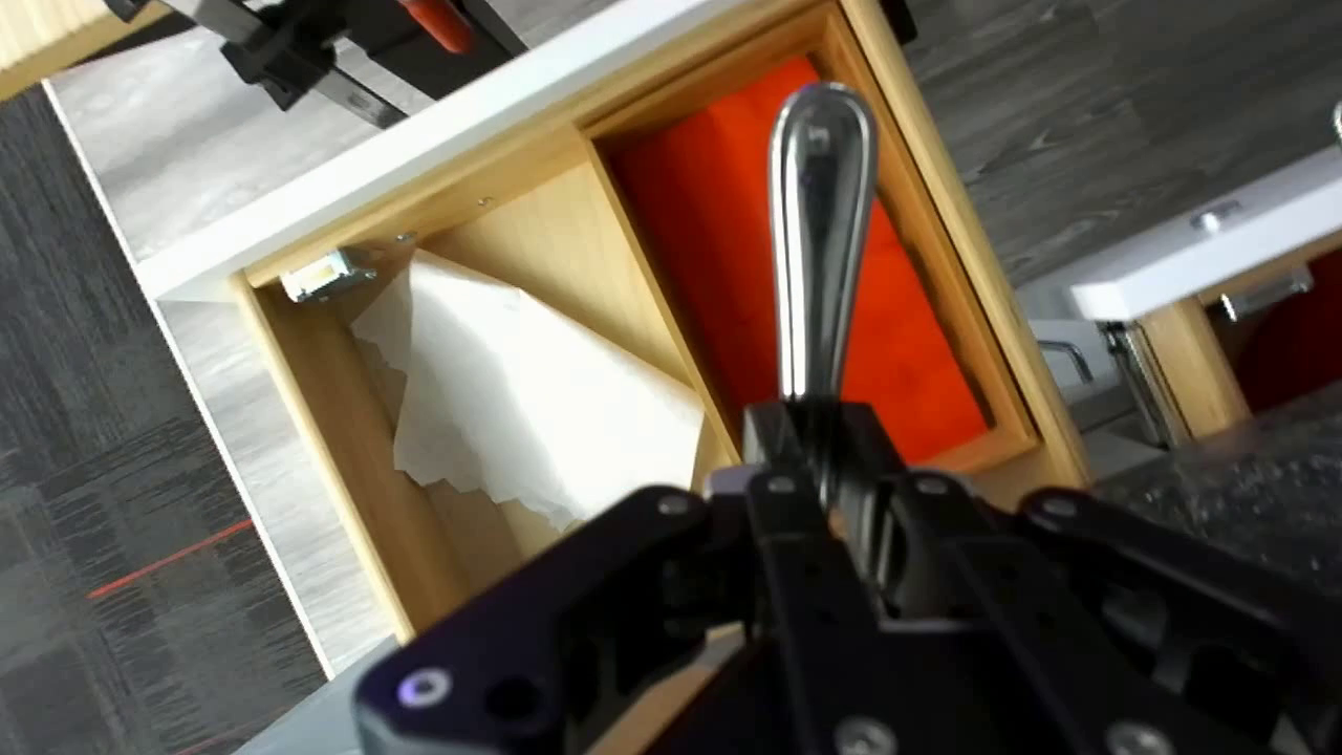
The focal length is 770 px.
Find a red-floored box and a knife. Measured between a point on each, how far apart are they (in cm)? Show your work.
Red-floored box: at (697, 210), depth ≈ 46.6 cm
Knife: at (823, 237), depth ≈ 15.6 cm
Gap in the image plane ≈ 7.6 cm
Depth gap = 46.6 - 15.6 = 31.0 cm
Straight-line distance = sqrt(gap in the image plane^2 + depth gap^2) = sqrt(7.6^2 + 31.0^2) = 31.9 cm
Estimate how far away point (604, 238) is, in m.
0.488
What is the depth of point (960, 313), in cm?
43.2
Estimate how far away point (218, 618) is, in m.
1.356
